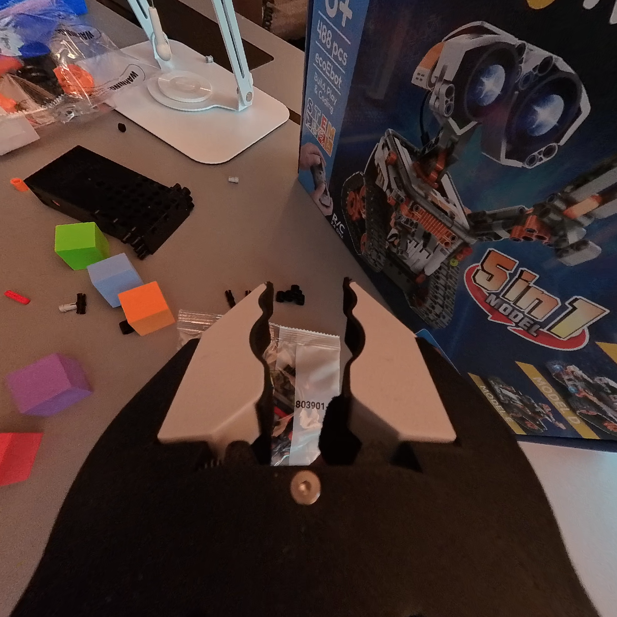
Query: Which lies at the greater depth: the surface at <592, 133> or the surface at <146, 437>?
Result: The surface at <592, 133>
Query: What's the camera's distance to the surface at <287, 553>?
Result: Approx. 4.1 centimetres
Query: How far does the camera sit from the surface at <371, 432>?
Result: Approx. 6.9 centimetres
Query: Please tell me the depth of the surface at <13, 580> as seen from the camera.
Result: Approx. 13.3 centimetres
Query: At what distance from the camera does the surface at <354, 173> appear?
Result: Approx. 20.9 centimetres
Query: Work out how far the surface at <442, 418> is from the camera's viewpoint.
Result: Approx. 6.6 centimetres
